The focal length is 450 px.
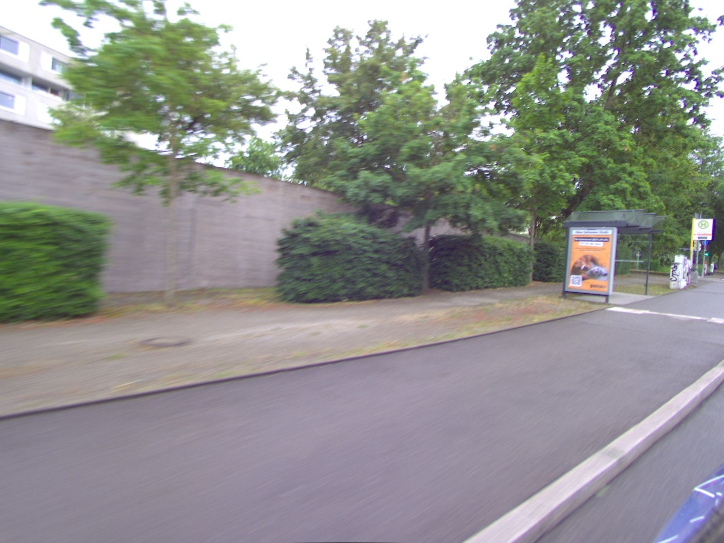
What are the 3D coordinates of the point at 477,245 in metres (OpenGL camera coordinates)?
(3.87, 0.85, -15.15)

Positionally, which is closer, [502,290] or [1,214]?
[1,214]

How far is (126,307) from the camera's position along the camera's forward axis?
28.7 feet

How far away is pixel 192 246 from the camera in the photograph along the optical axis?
12269 millimetres

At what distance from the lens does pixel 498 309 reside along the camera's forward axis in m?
11.0

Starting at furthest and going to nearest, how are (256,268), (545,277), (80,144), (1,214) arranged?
(545,277) → (256,268) → (80,144) → (1,214)

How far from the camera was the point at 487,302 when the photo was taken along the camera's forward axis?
12.3 meters

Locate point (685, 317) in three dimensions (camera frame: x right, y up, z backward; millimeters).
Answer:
(7728, -1053, -10980)

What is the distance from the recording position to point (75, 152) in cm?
1031

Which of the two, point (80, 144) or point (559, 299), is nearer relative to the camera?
point (80, 144)

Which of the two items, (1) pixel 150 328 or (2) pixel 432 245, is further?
(2) pixel 432 245

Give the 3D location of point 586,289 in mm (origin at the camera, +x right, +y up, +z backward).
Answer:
(7132, -549, -14481)

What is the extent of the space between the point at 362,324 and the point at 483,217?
17.8 ft

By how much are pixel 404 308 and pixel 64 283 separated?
6.72 m

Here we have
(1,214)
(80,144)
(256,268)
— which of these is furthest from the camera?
(256,268)

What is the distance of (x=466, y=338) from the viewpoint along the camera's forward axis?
25.2 ft

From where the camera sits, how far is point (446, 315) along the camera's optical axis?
9.71 metres

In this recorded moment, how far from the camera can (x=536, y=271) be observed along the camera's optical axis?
2037cm

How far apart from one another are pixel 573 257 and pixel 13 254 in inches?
575

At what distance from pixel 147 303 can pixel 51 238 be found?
264cm

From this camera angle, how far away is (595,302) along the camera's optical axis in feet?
44.9

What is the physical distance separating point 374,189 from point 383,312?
434 centimetres

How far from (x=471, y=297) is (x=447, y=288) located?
5.09 feet
